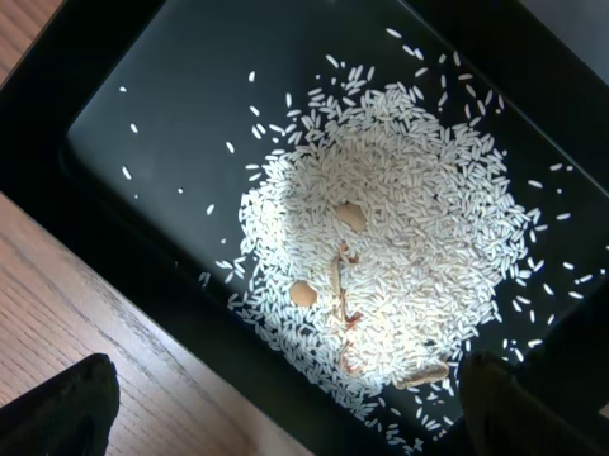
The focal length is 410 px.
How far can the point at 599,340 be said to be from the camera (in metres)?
0.193

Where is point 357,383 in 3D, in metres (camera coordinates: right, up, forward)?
(0.027, -0.080, 0.214)

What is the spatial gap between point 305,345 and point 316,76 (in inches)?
5.22

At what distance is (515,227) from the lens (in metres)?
0.203

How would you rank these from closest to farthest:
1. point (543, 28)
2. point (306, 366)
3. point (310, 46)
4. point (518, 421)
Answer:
point (518, 421), point (543, 28), point (310, 46), point (306, 366)

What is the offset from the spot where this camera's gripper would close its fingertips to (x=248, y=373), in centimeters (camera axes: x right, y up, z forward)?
(-2.0, -3.2, 9.1)

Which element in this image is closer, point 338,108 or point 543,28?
point 543,28

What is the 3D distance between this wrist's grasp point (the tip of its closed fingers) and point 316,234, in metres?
0.111

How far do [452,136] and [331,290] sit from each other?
9.4 cm

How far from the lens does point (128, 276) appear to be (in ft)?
0.584

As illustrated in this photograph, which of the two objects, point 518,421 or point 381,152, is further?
point 381,152

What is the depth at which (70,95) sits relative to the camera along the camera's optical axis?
0.605 feet

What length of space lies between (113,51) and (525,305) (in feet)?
0.769

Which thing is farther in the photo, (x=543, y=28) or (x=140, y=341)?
(x=140, y=341)

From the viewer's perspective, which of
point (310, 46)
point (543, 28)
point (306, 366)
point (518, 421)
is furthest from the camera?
point (306, 366)

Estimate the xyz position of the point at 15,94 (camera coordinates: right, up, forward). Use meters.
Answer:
(-0.117, 0.054, 0.160)

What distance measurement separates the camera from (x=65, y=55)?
0.546 ft

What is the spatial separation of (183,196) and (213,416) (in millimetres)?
120

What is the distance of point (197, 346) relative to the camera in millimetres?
174

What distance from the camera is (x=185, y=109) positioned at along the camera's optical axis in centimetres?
19.6

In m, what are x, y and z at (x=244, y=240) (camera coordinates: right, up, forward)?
(-0.030, -0.006, 0.203)

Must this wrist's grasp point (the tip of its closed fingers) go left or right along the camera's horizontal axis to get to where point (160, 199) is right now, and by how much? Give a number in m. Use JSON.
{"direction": "left", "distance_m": 0.066}

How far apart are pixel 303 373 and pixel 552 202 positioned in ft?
0.487

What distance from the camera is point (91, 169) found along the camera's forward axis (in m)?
0.200

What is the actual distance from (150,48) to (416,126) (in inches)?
5.18

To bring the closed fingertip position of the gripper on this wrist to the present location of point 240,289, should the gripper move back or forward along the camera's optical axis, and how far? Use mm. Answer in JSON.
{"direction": "forward", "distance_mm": 112}

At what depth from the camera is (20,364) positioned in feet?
0.710
